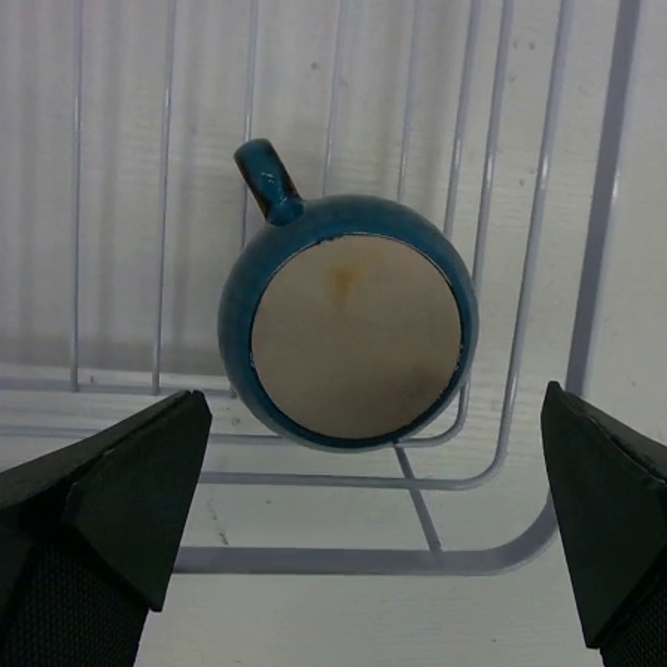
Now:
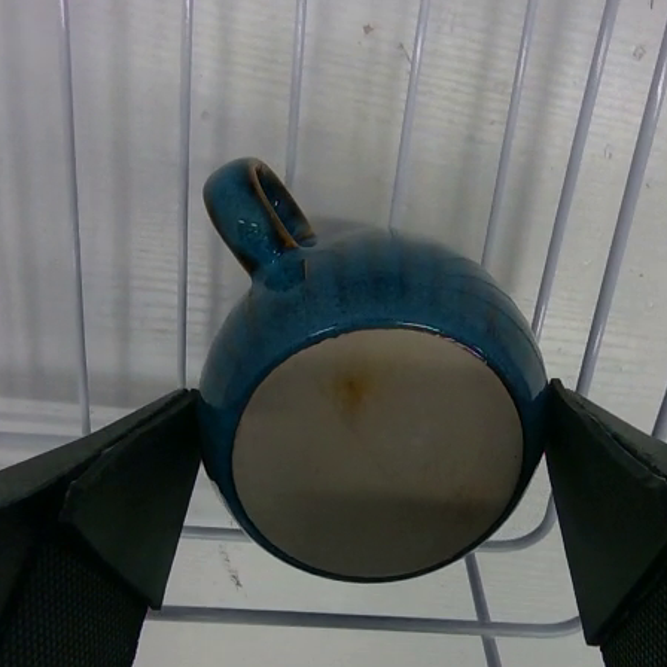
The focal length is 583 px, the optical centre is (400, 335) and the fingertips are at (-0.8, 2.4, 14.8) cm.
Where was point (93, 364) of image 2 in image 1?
[83, 332]
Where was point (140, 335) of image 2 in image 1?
[122, 308]
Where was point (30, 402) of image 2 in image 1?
[26, 367]
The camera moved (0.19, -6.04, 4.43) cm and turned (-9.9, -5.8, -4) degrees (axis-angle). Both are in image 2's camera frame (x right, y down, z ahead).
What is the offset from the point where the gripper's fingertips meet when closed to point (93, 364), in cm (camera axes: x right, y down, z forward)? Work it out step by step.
In image 1: (83, 332)
Lens distortion: small
Without the rotation = (83, 332) rotated by (9.9, 5.8, 4) degrees = (155, 213)
Disparity in y = 213 − 364 = -151 px
Pixels from centre = 213 − 335 = -122 px
Depth = (focal length × move down − pixels from centre × move ahead) / disparity = (583 × (-6.04) − (-122) × 4.43) / (-151) = (-3521.32 − (-540.46)) / (-151) = -2980.86 / (-151) = 19.7 cm
Right of the camera = (x − centre x) × depth / focal length = (93 − 400) × 19.7 / 583 = -10.4 cm
Down from the camera = (y − centre y) × depth / focal length = (364 − 335) × 19.7 / 583 = 1.0 cm
From the fingertips = (right, down, depth) − fingertips = (-10.4, 1.0, 19.7) − (-0.8, 2.4, 14.8) = (-9.6, -1.4, 4.9) cm
Between the fingers? no
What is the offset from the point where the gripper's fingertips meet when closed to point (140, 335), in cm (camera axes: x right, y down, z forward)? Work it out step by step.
In image 1: (122, 308)
Lens distortion: small
Without the rotation = (122, 308) rotated by (9.9, 5.8, 4) degrees = (191, 191)
Disparity in y = 191 − 335 = -144 px
Pixels from centre = 191 − 335 = -144 px
Depth = (focal length × move down − pixels from centre × move ahead) / disparity = (583 × (-6.04) − (-144) × 4.43) / (-144) = (-3521.32 − (-637.92)) / (-144) = -2883.4 / (-144) = 20.0 cm
Right of the camera = (x − centre x) × depth / focal length = (140 − 400) × 20.0 / 583 = -8.9 cm
Down from the camera = (y − centre y) × depth / focal length = (335 − 335) × 20.0 / 583 = 0.0 cm
From the fingertips = (right, down, depth) − fingertips = (-8.9, 0.0, 20.0) − (-0.8, 2.4, 14.8) = (-8.1, -2.4, 5.2) cm
Between the fingers? no
